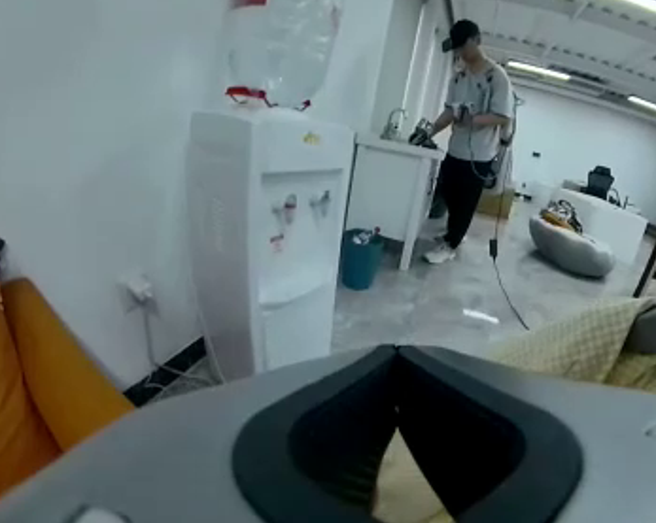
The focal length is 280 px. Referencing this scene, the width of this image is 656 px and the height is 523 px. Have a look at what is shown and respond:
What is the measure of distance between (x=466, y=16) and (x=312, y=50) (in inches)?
161.03

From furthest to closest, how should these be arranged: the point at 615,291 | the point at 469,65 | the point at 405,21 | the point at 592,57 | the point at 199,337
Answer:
the point at 592,57, the point at 405,21, the point at 615,291, the point at 469,65, the point at 199,337

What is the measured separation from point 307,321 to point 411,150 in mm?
1167

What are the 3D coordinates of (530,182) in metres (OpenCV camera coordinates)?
(3.333, -1.239, 3.832)

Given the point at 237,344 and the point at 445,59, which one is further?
the point at 445,59

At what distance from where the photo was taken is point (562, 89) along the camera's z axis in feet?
9.792

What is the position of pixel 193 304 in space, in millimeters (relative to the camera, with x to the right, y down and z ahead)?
(-432, 147, 930)

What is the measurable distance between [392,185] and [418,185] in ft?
0.524

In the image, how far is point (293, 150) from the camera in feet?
1.765

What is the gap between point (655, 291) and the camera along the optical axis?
151.0 cm

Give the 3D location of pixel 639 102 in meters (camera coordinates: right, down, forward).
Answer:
(4.905, -2.364, 2.365)

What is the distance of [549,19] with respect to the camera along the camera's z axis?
6.459 feet

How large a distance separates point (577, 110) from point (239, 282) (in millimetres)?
5304

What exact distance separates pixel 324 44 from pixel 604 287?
8.630ft

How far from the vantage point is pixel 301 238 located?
2.196 ft

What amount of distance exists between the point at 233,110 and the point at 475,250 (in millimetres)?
2203

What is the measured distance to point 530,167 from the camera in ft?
12.292

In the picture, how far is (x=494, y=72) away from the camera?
1.267m

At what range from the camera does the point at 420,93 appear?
115.06 inches

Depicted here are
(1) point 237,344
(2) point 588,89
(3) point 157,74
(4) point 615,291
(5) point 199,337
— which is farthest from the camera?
(2) point 588,89

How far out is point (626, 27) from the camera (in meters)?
1.334

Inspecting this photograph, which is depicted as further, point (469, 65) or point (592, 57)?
point (592, 57)
